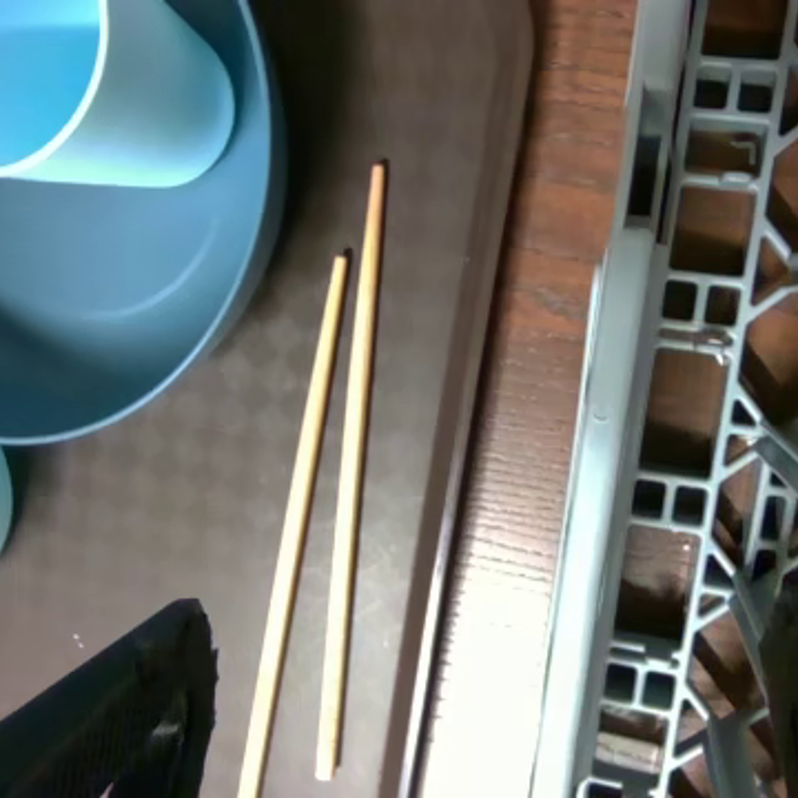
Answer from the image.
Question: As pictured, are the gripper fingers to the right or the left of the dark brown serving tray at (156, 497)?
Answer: right

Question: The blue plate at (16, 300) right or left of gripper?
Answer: left

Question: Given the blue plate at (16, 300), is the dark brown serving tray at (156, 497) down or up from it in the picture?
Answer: down

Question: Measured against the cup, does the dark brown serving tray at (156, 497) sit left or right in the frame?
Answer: right

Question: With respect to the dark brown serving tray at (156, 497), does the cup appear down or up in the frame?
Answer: up

